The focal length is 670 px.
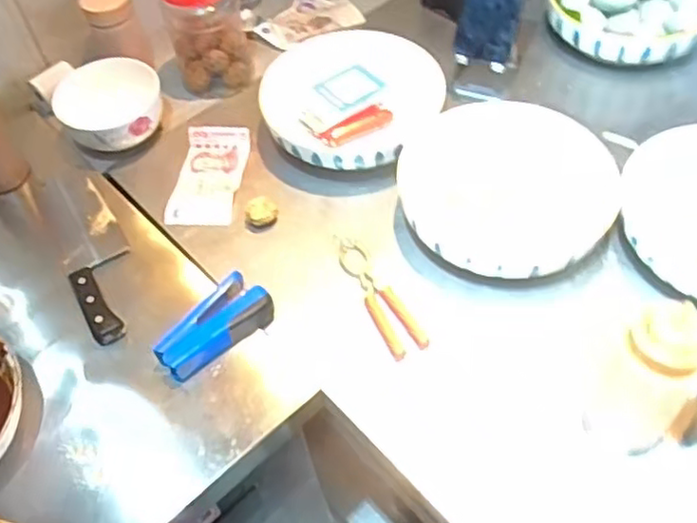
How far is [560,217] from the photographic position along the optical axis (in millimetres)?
696

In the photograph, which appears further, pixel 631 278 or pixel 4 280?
pixel 4 280

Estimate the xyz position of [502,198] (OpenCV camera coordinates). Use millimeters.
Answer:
(165, -67, 719)

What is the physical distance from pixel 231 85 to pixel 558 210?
1.688 feet

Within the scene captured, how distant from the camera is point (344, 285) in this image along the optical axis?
2.387ft

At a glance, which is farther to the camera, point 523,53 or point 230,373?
point 523,53

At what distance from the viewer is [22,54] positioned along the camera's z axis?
35.97 inches

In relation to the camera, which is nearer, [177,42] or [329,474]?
[177,42]

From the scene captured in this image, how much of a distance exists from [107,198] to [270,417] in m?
0.36

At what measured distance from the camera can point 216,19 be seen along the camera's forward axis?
2.914ft

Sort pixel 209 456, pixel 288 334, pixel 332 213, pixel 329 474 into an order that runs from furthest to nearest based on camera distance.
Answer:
pixel 329 474
pixel 332 213
pixel 288 334
pixel 209 456

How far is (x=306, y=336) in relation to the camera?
696mm

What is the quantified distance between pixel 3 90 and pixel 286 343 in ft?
1.83

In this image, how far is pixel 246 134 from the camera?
880 mm

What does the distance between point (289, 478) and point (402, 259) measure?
11.09 inches

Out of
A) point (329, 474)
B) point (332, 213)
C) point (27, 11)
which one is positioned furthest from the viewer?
point (329, 474)

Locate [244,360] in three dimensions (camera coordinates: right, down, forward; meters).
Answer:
(-0.105, 0.100, 0.677)

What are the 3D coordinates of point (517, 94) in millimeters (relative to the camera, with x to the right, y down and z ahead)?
(235, -232, 939)

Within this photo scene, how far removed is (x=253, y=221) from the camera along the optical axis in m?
0.77

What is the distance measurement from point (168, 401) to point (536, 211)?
1.380ft

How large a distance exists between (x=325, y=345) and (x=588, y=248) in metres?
0.28

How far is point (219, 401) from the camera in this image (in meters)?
0.65

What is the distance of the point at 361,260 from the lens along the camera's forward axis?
0.74m
